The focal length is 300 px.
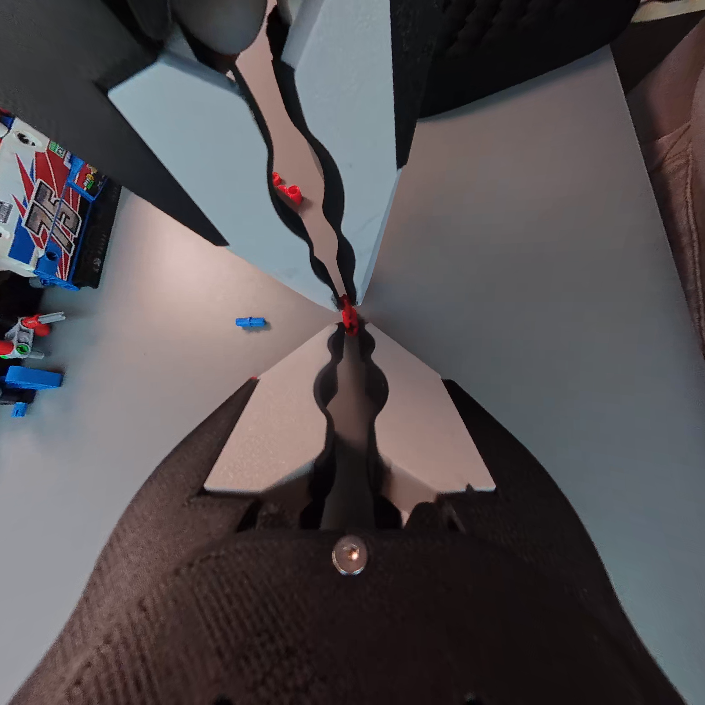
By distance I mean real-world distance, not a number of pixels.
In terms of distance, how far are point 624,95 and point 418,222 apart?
0.14 meters

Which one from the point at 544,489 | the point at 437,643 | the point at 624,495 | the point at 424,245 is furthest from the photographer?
the point at 424,245

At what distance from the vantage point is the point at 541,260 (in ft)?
0.50

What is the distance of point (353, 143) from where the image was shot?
0.08m

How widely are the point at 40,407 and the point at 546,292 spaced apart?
285 millimetres

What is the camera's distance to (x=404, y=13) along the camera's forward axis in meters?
0.07

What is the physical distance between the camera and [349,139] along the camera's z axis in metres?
0.08

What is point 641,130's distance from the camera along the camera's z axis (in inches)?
6.89

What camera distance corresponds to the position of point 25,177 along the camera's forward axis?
0.17 metres

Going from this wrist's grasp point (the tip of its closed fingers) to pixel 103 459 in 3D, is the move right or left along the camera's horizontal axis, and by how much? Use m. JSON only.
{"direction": "left", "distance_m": 0.131}

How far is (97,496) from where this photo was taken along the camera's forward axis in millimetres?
151

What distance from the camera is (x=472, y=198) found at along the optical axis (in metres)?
0.17

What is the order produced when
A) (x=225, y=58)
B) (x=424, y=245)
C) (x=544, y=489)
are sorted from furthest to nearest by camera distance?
(x=424, y=245)
(x=225, y=58)
(x=544, y=489)

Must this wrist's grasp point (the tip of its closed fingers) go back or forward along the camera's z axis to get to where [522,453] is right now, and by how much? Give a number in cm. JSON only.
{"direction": "back", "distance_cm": 8.0}

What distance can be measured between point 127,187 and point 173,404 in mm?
119

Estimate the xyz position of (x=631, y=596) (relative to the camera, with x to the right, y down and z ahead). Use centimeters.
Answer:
(10.4, 9.1, 11.0)

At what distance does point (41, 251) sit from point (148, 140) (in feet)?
0.56

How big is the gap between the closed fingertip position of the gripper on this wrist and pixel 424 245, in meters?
0.06

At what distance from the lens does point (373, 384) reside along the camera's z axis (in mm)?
104

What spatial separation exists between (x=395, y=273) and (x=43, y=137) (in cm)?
22.8

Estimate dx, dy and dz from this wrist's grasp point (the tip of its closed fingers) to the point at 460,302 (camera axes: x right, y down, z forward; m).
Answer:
(0.056, -0.012, 0.000)

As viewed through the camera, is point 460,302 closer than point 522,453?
No

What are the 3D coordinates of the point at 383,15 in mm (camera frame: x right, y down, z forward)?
(7, -74, 65)

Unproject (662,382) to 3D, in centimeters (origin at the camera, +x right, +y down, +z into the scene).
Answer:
(13.4, 1.3, 12.8)

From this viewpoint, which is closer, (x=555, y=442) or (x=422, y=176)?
(x=555, y=442)

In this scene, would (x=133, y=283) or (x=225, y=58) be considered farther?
(x=133, y=283)

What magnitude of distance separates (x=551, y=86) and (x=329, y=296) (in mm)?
201
